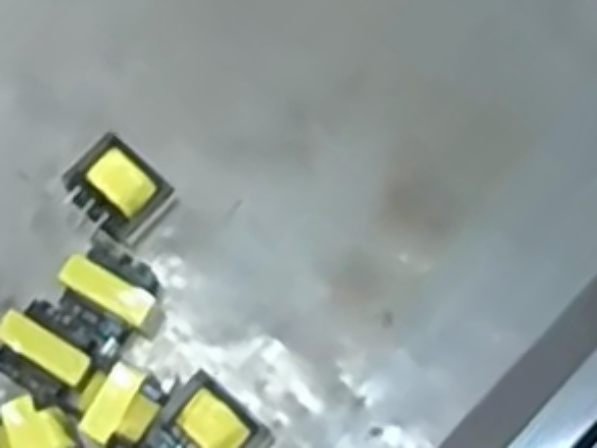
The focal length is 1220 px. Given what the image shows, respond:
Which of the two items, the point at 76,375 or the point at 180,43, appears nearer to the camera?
the point at 76,375

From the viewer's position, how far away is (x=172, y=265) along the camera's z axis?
0.318m

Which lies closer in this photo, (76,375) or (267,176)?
(76,375)

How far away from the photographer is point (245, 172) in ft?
1.067

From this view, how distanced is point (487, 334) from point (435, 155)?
0.166ft

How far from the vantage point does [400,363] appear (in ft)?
1.038

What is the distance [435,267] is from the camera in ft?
1.061

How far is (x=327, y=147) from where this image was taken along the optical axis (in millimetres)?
330

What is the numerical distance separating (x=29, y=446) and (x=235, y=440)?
0.049 metres

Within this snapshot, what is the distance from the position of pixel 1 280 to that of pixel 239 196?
0.217 ft

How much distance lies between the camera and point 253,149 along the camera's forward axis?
328 millimetres

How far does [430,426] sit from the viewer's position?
12.26 inches

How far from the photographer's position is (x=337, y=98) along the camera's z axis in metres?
0.333

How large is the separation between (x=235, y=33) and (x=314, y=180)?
0.046m

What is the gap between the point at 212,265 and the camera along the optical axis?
0.319 m

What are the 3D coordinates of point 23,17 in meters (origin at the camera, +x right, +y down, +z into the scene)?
(-0.076, -0.057, 0.331)

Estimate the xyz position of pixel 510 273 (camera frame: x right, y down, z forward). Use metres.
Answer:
(0.056, 0.013, 0.322)

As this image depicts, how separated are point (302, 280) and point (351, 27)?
0.072 meters

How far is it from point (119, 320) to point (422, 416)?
8.1cm

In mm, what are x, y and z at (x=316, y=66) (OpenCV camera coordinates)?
(5, -44, 334)
